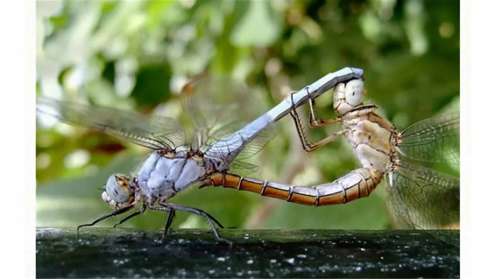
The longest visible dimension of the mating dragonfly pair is 2.6 inches.
